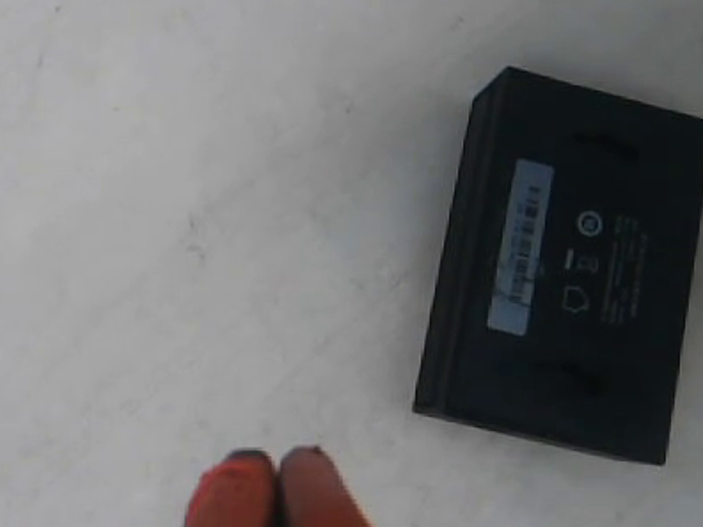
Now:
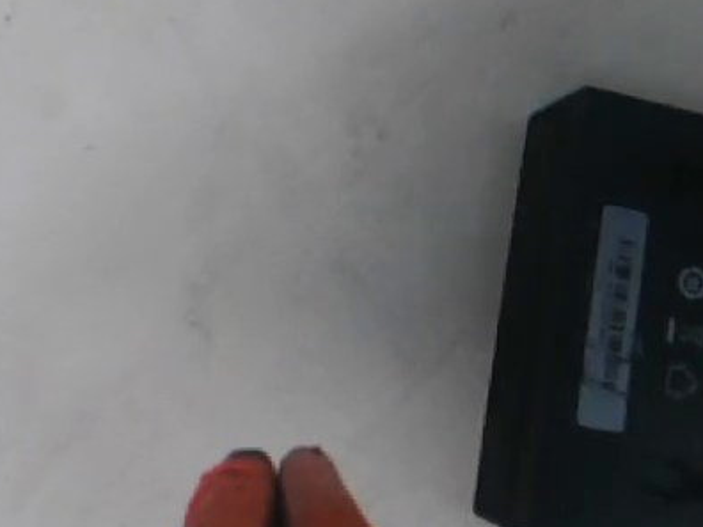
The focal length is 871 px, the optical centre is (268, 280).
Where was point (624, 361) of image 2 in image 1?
[528, 280]
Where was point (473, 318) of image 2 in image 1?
[419, 257]
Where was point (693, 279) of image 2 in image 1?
[589, 220]
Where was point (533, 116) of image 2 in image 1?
[476, 96]
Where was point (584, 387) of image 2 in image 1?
[495, 299]
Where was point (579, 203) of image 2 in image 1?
[496, 156]
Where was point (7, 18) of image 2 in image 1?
[59, 10]
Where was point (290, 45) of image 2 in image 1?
[278, 36]
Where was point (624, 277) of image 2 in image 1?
[531, 216]
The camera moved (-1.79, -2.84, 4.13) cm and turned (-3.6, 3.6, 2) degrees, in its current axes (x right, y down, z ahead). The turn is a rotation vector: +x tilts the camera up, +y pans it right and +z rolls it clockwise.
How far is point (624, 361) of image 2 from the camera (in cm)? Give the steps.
Same point in image 1: (528, 280)
Lens distortion: small
Corrected for the turn = (528, 280) rotated by (3.6, -3.6, -2) degrees = (469, 218)
Disparity in x = 469 − 624 = -155 px
Pixels from centre = 469 − 268 = 201 px
Depth = (focal length × move right − pixels from centre × move ahead) ÷ disparity = (871 × (-1.79) − 201 × 4.13) ÷ (-155) = (-1559.09 − 830.13) ÷ (-155) = -2389.22 ÷ (-155) = 15.4 cm
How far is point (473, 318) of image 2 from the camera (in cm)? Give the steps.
Same point in image 1: (419, 257)
Lens distortion: small
Corrected for the turn = (419, 257) rotated by (3.6, -3.6, -2) degrees = (362, 198)
Disparity in y = 198 − 318 = -120 px
Pixels from centre = 198 − 280 = -82 px
Depth = (focal length × move down − pixels from centre × move ahead) ÷ disparity = (871 × (-2.84) − (-82) × 4.13) ÷ (-120) = (-2473.64 − (-338.66)) ÷ (-120) = -2134.98 ÷ (-120) = 17.8 cm
